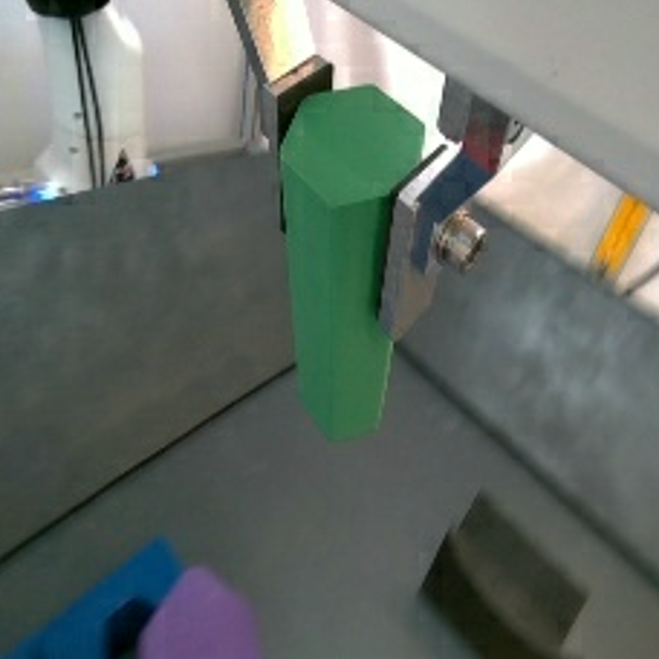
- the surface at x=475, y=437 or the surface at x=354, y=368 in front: surface at x=354, y=368
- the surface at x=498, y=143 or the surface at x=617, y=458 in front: surface at x=498, y=143
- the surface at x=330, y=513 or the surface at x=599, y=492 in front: surface at x=330, y=513
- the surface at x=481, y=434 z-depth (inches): 23.4
